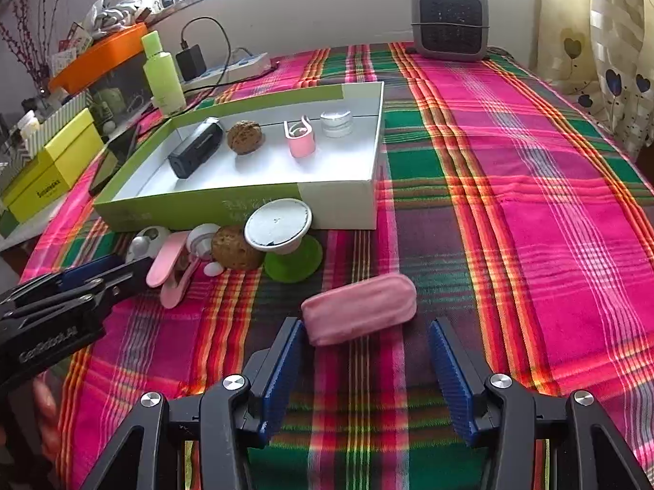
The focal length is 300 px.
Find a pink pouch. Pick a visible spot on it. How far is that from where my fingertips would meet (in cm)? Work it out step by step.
Where the fingertips would meet: at (366, 331), depth ≈ 12.9 cm
Pink pouch: at (361, 308), depth ≈ 11.7 cm
Forward = object depth − fingertip depth = 11.7 − 12.9 = -1.2 cm
Right of the fingertips ≈ -0.2 cm
Down from the fingertips ≈ -1.3 cm
Straight-line distance = √(forward² + right² + down²) = √((-1.2)² + (-0.2)² + (-1.3)²) = 1.8 cm
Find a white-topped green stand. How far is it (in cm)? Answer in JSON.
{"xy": [282, 236], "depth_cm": 13.0}
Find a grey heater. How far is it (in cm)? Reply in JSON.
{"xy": [450, 21], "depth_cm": 32.4}
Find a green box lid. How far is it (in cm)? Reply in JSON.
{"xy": [338, 207], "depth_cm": 15.4}
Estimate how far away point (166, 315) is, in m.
0.144
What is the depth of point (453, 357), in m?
0.089
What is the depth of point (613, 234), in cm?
14.6
